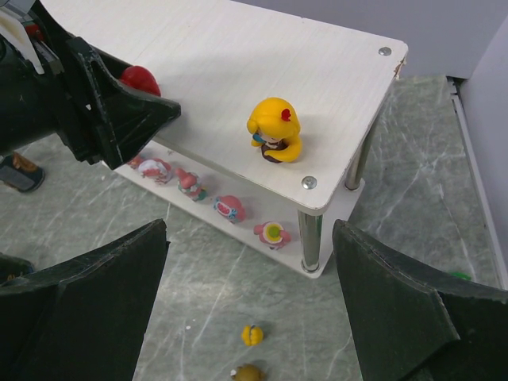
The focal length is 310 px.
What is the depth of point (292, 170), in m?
0.26
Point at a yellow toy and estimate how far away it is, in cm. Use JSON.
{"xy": [273, 128], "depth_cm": 21.6}
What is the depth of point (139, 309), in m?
0.12
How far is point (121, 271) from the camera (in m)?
0.10
